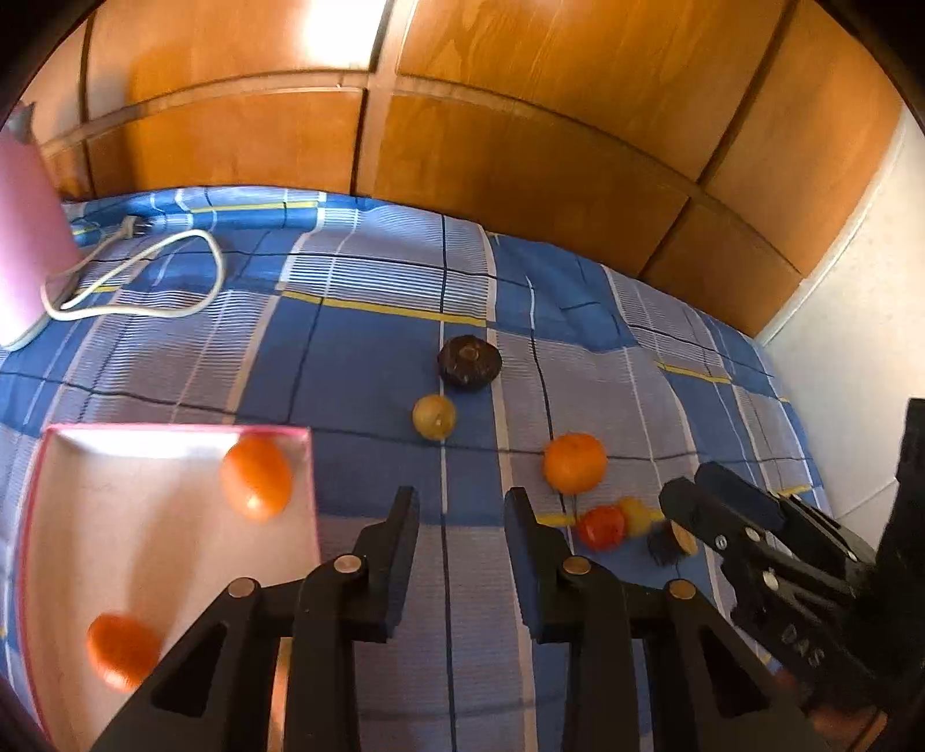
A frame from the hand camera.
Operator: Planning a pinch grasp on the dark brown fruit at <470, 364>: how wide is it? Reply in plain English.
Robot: It measures about 4.1 cm.
